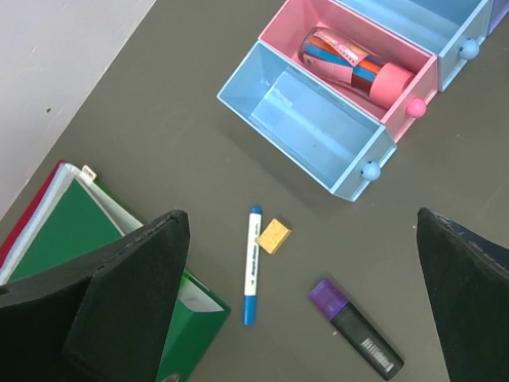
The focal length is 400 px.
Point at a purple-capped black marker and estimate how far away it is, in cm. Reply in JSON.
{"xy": [335, 305], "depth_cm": 38.3}
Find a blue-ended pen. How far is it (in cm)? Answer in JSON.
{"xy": [255, 218], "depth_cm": 44.1}
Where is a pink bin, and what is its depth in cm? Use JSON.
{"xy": [307, 9], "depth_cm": 44.3}
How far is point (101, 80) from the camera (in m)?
0.581
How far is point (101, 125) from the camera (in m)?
0.560
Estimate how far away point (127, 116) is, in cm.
54.7
